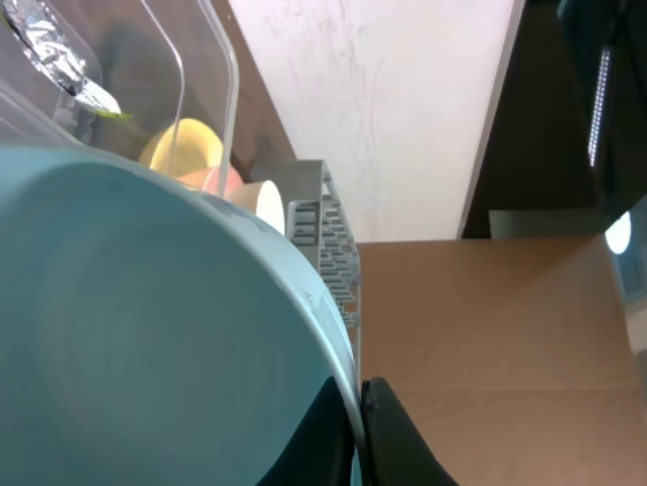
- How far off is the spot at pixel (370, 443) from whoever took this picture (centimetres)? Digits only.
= 6.7
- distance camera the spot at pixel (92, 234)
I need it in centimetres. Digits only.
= 12.3
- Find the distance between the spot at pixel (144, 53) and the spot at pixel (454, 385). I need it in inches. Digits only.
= 42.7
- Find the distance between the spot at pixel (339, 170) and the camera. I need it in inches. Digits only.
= 35.3
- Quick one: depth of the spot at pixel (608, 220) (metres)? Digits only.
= 1.221
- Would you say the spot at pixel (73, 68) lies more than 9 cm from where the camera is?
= yes
